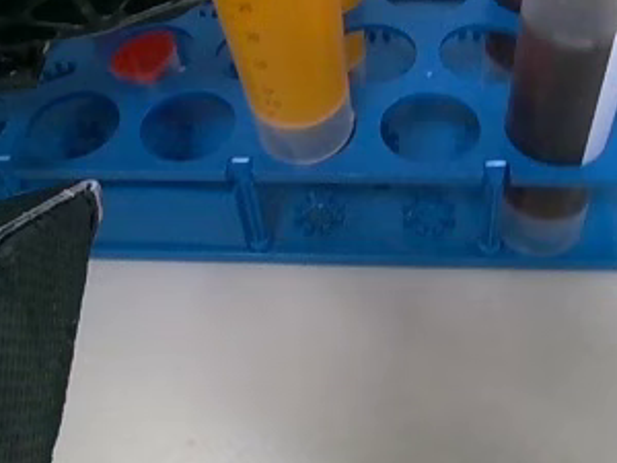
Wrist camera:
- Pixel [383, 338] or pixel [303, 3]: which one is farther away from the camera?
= pixel [383, 338]
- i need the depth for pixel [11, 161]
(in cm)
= 22.7
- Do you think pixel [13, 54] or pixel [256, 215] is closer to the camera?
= pixel [13, 54]
